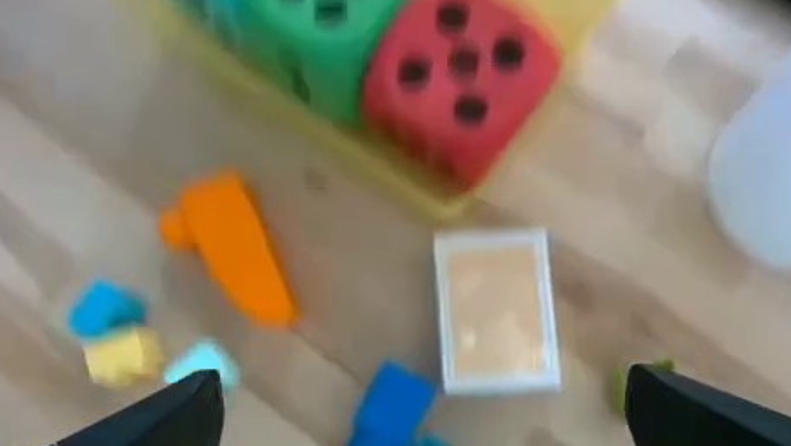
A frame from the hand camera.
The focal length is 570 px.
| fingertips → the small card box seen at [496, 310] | 22 cm |
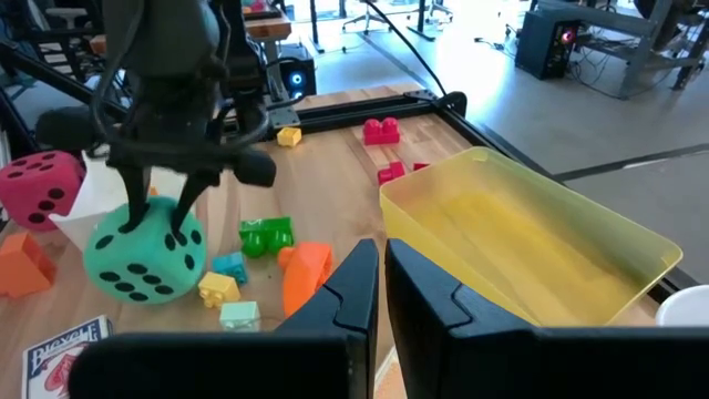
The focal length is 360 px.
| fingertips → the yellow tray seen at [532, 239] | 40 cm |
